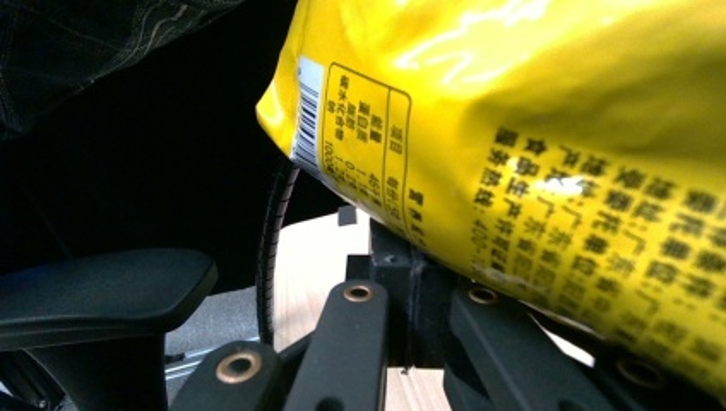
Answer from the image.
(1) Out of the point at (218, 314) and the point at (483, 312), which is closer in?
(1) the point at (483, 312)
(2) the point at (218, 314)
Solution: (1)
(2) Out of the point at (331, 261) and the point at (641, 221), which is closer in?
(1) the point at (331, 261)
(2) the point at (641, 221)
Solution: (2)
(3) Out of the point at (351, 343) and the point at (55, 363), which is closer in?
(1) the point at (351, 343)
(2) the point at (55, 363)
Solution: (1)
